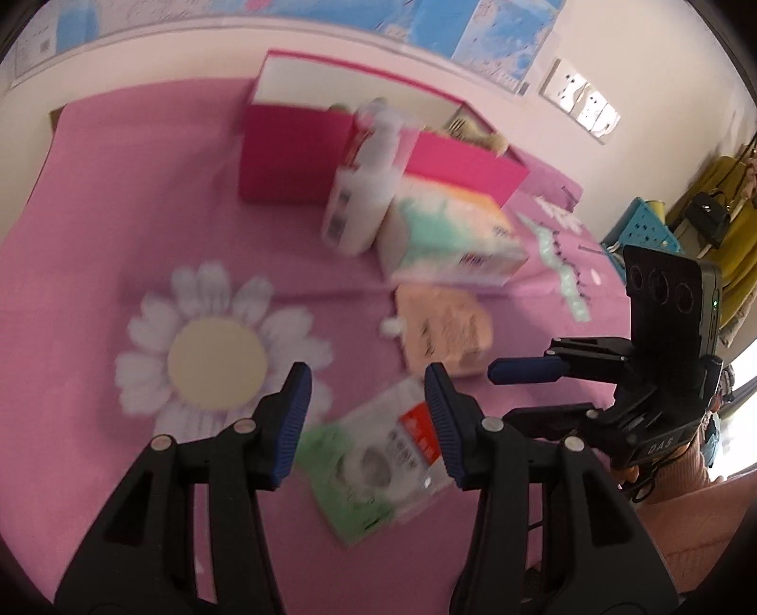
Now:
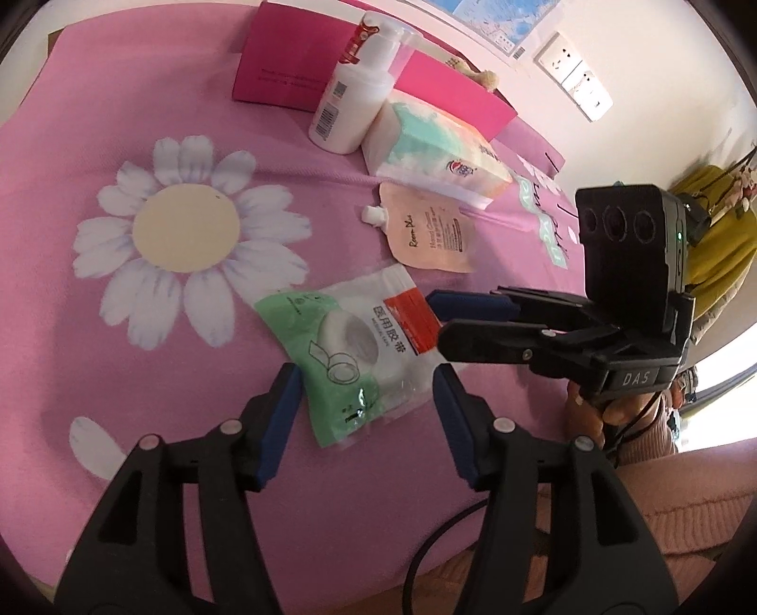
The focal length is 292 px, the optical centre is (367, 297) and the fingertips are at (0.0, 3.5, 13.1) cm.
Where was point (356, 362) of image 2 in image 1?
[372, 487]
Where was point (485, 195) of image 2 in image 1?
[502, 274]
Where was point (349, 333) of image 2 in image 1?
[365, 465]
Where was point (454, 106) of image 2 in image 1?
[464, 178]
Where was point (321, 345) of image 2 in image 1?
[342, 477]
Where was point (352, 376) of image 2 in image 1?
[369, 498]
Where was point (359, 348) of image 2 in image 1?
[375, 476]
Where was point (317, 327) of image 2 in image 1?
[336, 463]
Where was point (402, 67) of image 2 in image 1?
[407, 154]
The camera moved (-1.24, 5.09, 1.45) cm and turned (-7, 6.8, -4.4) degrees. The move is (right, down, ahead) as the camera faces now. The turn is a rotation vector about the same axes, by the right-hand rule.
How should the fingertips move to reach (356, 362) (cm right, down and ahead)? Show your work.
Match in image 1: (372, 487)
Lens distortion: too large to triangulate
Estimated depth ≈ 12.7 cm
Right of the camera = (x − centre x) × depth / focal length = (356 − 367) × 12.7 / 292 = -0.5 cm
Down from the camera = (y − centre y) × depth / focal length = (362 − 297) × 12.7 / 292 = 2.8 cm
From the fingertips = (right, down, depth) − fingertips = (-0.5, 2.8, 12.7) − (0.0, 3.5, 13.1) = (-0.5, -0.7, -0.4) cm
If I closed now, would that point be between the fingertips? yes
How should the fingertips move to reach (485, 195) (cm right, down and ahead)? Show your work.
Match in image 1: (502, 274)
Lens distortion: too large to triangulate
Estimated depth ≈ 24.0 cm
Right of the camera ≈ 10.8 cm
Down from the camera ≈ -9.3 cm
From the fingertips = (right, down, depth) − fingertips = (10.8, -9.3, 24.0) − (0.0, 3.5, 13.1) = (10.8, -12.8, 10.9) cm
If I closed now, would that point be between the fingertips? no
